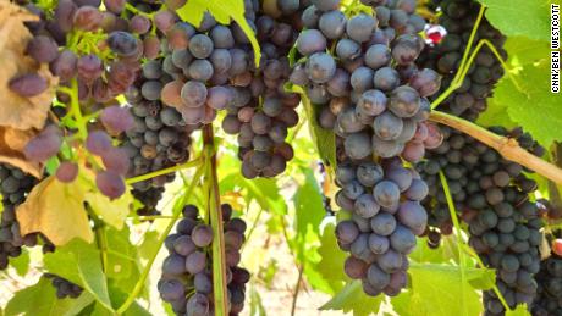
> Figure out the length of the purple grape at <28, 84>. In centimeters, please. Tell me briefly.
About 1.7 cm, I think.
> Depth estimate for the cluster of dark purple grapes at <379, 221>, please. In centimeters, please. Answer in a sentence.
It's roughly 54.9 cm from the lens.
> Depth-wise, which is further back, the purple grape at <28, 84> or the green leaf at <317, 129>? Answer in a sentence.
I'd go with the green leaf.
